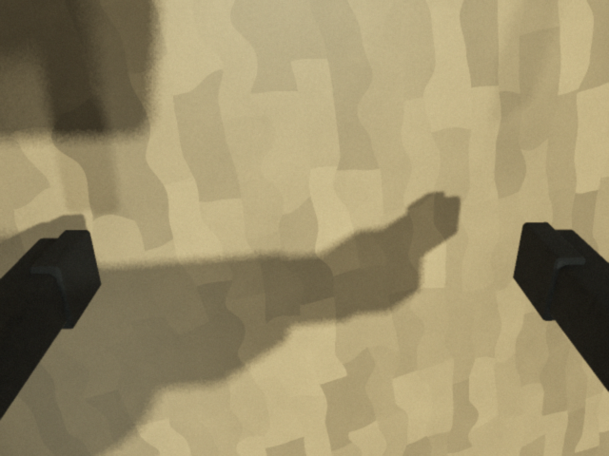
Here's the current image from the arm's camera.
[request] Give the 3D distance separating the spot at (385,4) and the spot at (564,347). Report lengths in cm.
[reply] 15.8
[request] How distant is the spot at (197,315) from the spot at (27,173)? Report lengths in cm.
[reply] 6.6
[request] What's the depth to the spot at (27,173)? Report lengths in cm.
[reply] 14.2
[request] How far does the camera sit from the spot at (343,286)? Report lengths in cm.
[reply] 17.9
